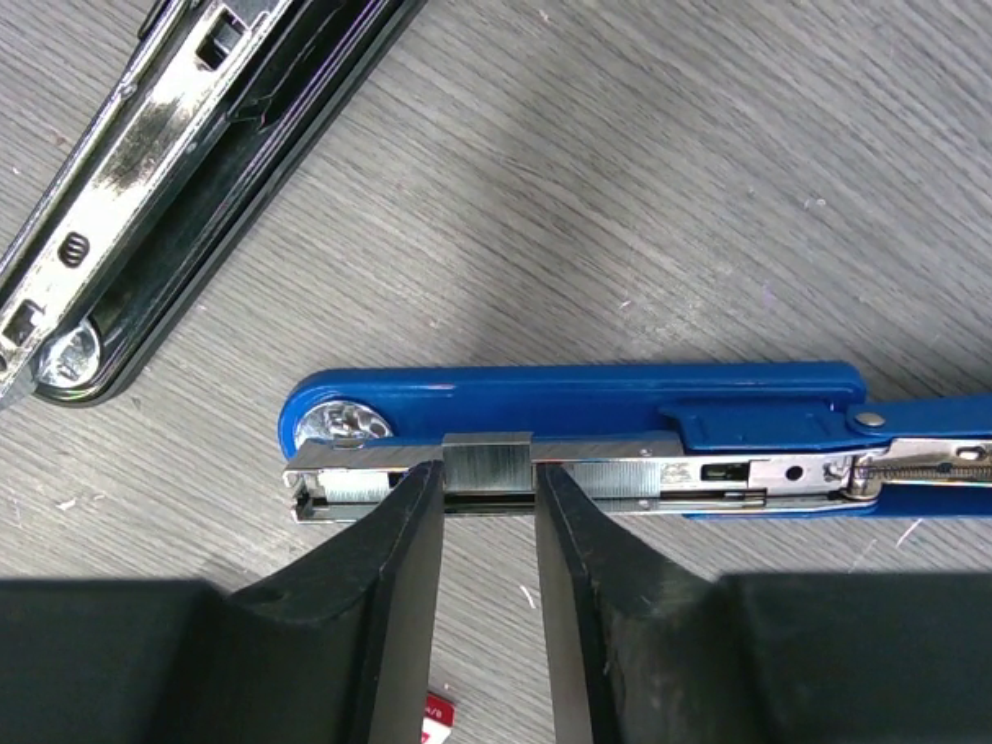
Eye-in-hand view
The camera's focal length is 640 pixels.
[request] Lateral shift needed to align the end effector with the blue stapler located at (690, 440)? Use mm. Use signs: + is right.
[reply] +46
